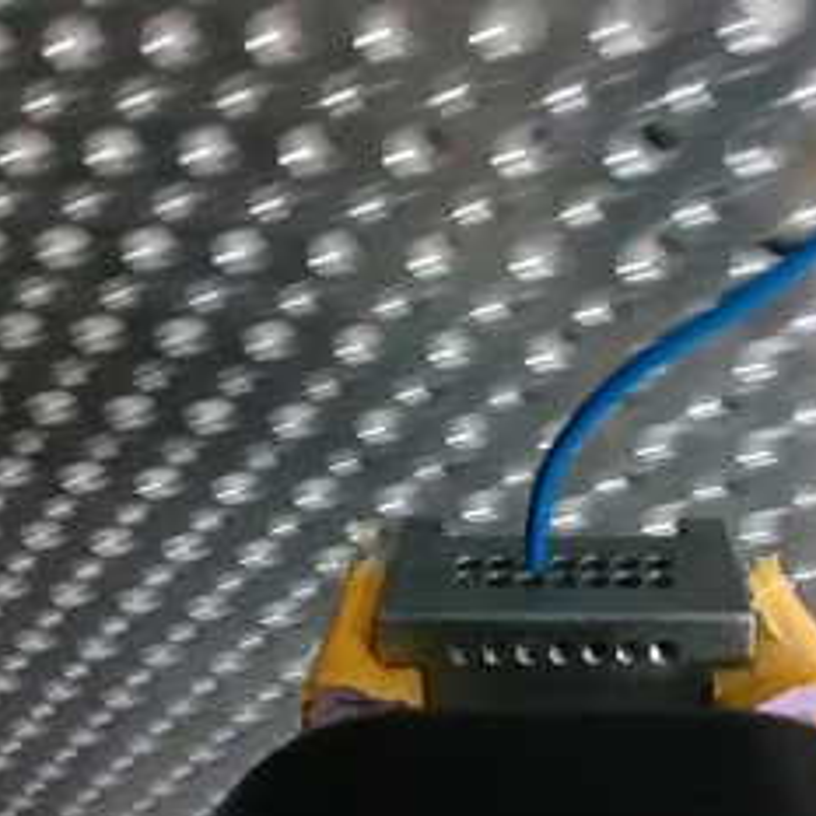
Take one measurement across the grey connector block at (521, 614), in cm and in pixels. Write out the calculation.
Physical size ≈ 4.1 cm
Edge pixels: (379, 614), (751, 614)
Size in pixels = 751 - 379 = 372 px
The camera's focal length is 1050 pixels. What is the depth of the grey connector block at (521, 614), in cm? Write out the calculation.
Depth = focal length · physical size / size in pixels = 1050 · 4.1 / 372 = 11.6 cm
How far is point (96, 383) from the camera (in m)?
0.235
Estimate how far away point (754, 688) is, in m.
0.115
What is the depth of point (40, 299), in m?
0.224
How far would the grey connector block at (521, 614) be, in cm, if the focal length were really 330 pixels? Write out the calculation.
Depth = focal length · physical size / size in pixels = 330 · 4.1 / 372 = 3.6 cm
